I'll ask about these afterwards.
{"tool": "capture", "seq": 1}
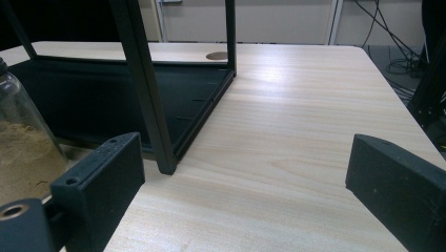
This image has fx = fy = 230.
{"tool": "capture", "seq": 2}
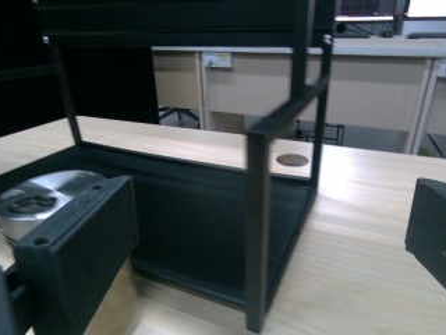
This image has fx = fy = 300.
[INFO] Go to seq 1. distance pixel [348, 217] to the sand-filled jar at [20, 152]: 158 mm
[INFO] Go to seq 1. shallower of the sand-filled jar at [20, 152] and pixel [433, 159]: The sand-filled jar at [20, 152]
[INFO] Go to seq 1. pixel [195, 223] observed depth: 109 mm
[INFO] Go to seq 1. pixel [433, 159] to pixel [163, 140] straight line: 162 mm
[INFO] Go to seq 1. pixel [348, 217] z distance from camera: 108 mm
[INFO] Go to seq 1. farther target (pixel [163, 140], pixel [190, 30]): Pixel [190, 30]
